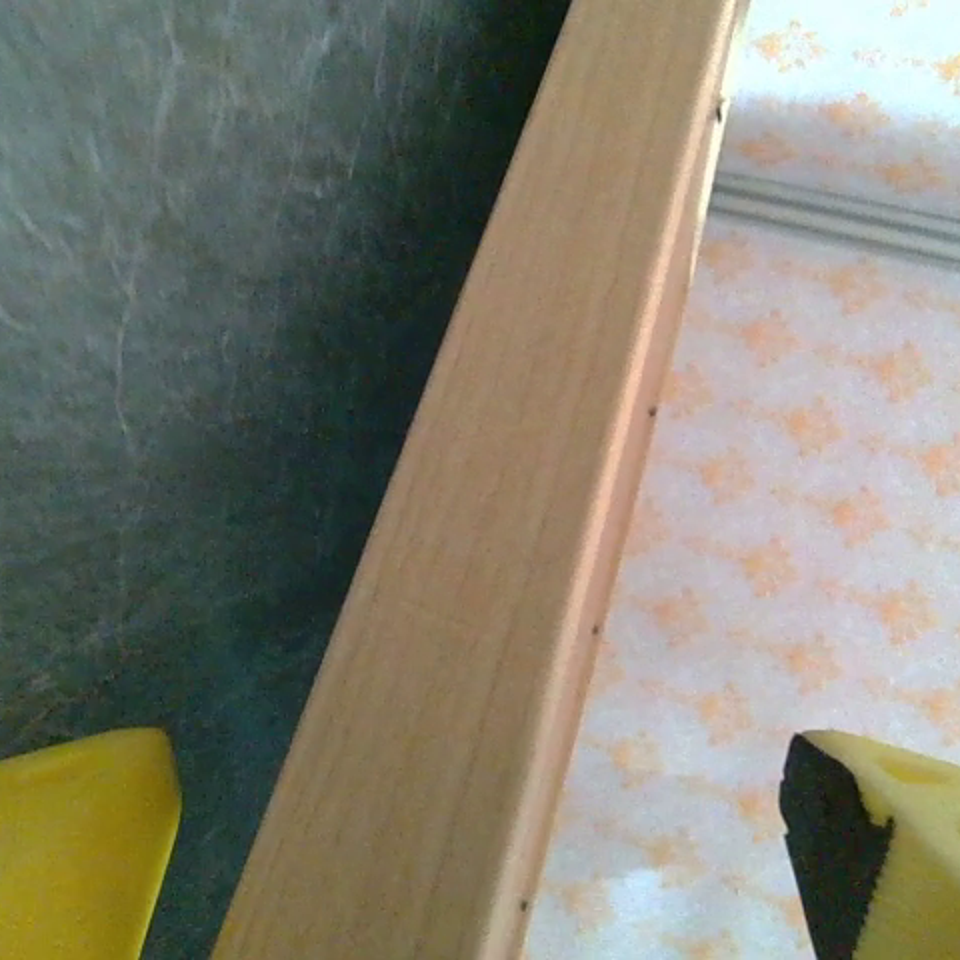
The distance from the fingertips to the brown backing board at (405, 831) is 14 millimeters.
